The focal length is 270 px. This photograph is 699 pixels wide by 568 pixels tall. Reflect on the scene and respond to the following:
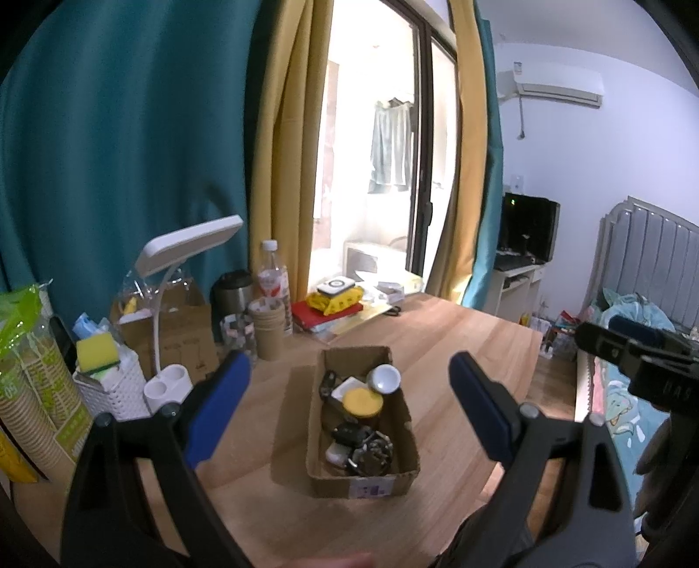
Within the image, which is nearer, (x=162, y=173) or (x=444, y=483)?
(x=444, y=483)

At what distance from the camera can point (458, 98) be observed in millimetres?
1095

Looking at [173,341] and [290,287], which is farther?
[290,287]

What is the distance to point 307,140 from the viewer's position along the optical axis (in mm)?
548

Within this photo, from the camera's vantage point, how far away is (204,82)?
1.152 ft

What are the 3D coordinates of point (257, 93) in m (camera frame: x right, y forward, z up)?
(-0.184, 0.431, 0.388)

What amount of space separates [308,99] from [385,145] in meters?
1.59

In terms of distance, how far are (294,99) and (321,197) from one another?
1546mm

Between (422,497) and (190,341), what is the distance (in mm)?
422

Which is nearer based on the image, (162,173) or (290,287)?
(162,173)

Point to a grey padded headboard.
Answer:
(655,258)

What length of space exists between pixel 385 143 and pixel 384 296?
63.06 inches

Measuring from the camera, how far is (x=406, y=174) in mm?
1864

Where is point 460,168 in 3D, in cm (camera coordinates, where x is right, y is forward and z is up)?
(56.9, 116.6, 56.4)

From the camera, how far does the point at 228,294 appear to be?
0.50 meters

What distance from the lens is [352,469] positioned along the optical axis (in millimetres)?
272

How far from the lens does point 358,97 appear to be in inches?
71.15

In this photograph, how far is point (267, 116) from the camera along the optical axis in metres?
0.45
